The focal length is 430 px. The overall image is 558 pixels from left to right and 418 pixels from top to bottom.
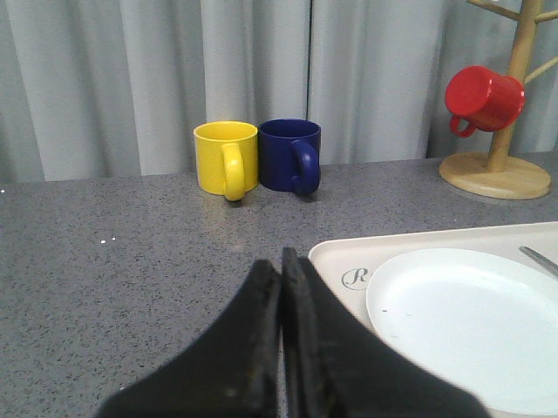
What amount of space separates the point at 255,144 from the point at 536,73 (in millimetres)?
399

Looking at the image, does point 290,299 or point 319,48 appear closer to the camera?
point 290,299

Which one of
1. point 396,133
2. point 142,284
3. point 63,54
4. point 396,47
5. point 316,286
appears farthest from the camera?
point 396,133

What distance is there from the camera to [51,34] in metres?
0.559

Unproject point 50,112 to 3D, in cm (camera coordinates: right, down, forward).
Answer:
(-31.6, -10.6, 59.4)

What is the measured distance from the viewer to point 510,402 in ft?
0.970

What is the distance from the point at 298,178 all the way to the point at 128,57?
28.0cm

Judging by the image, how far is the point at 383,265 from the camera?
0.407 metres

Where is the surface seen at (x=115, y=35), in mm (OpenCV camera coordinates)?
(-227, -214, 595)

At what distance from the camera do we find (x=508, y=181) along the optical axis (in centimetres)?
60.1

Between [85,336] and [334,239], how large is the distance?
26.7cm

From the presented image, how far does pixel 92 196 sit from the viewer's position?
59.1cm

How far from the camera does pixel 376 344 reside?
7.5 centimetres

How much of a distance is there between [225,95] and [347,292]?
1.139ft

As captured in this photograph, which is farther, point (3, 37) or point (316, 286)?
point (3, 37)

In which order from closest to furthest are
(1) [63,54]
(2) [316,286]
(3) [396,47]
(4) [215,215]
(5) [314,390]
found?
(5) [314,390]
(2) [316,286]
(4) [215,215]
(1) [63,54]
(3) [396,47]

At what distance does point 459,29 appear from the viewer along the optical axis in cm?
64.4

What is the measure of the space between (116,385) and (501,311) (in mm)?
321

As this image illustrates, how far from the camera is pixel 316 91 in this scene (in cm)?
62.7

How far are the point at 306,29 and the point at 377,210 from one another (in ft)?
0.880

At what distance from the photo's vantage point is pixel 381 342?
0.247 ft

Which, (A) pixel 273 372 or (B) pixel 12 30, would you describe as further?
(B) pixel 12 30

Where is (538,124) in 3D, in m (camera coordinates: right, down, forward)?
(0.432, -0.110, 0.720)
